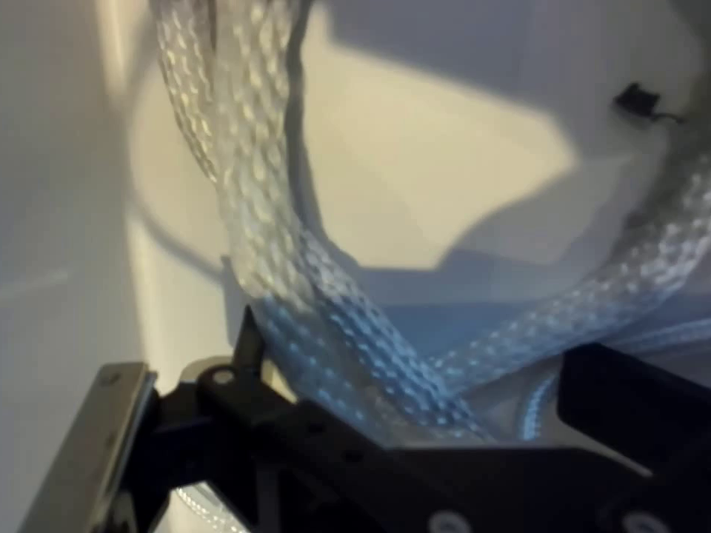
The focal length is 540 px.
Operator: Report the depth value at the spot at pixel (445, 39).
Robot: 0.130m
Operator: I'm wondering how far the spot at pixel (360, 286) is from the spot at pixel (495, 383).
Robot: 0.047m
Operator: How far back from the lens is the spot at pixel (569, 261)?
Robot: 0.141m
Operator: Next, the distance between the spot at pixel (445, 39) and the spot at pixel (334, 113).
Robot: 0.032m
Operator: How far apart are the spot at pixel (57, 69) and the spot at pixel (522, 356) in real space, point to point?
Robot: 0.147m
